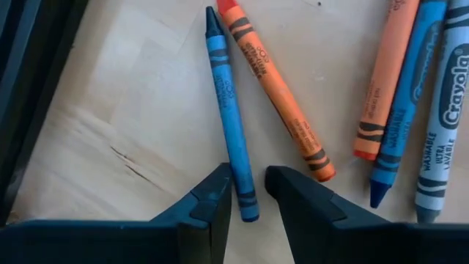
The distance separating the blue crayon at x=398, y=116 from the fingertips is 6.0 centimetres.
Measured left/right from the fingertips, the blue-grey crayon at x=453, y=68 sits 6.4 centimetres right.
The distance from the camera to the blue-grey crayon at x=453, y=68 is 8.0 centimetres.
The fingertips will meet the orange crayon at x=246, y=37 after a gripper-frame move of 0.6 centimetres left, 5.9 centimetres up and 0.3 centimetres forward.
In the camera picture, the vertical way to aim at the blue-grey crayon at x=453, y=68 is up.
